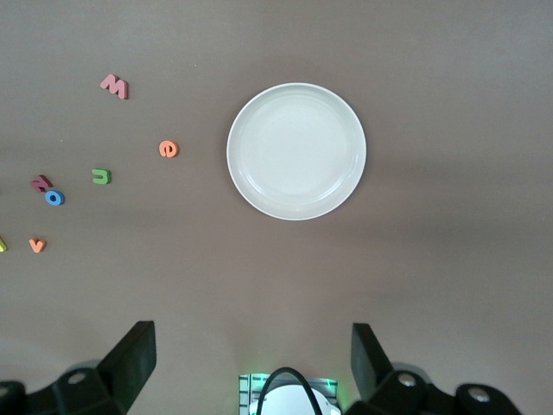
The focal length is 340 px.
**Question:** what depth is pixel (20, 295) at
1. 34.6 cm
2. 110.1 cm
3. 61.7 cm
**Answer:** 3.

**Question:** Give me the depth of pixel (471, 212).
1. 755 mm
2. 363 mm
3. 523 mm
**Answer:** 3.

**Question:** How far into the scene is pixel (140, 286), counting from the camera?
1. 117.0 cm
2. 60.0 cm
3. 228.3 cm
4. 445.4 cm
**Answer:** 2.

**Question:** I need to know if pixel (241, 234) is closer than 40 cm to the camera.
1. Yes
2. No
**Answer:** 2.

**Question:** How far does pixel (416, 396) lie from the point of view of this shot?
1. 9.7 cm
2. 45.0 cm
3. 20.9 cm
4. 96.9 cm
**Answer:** 1.

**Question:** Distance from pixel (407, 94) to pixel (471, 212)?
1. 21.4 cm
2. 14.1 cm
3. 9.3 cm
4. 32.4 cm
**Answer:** 1.

